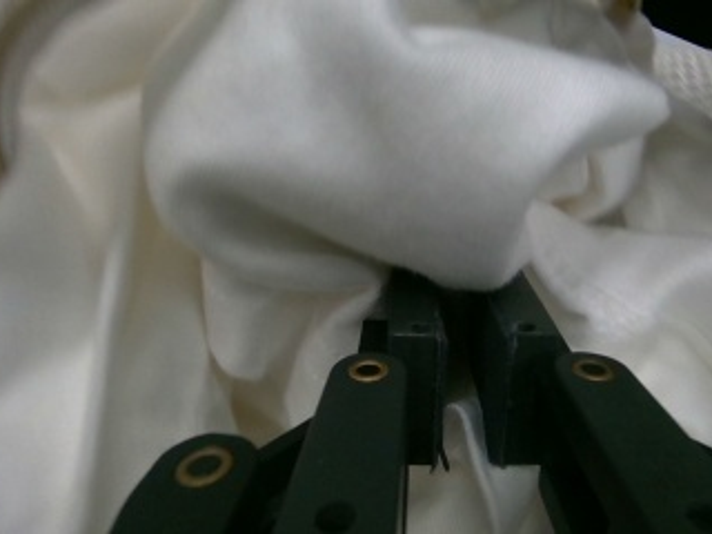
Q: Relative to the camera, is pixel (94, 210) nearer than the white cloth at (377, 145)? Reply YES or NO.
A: NO.
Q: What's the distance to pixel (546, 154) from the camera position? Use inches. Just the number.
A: 2.9
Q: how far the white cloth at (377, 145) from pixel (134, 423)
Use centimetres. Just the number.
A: 7.6
